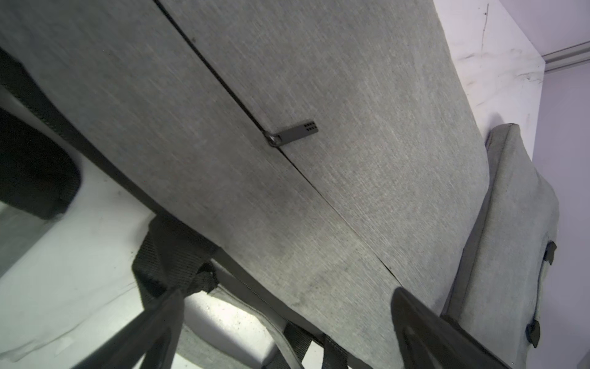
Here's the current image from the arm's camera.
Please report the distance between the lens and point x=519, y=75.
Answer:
About 393 millimetres
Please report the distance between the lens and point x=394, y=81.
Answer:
About 171 millimetres
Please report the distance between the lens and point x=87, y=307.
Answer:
About 124 millimetres
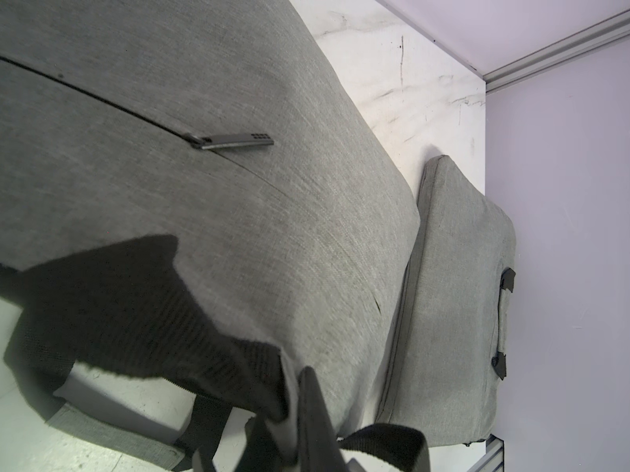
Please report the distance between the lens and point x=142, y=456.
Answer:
About 198 millimetres
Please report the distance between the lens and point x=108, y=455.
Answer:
About 187 millimetres
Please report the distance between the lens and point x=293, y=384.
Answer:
About 83 millimetres
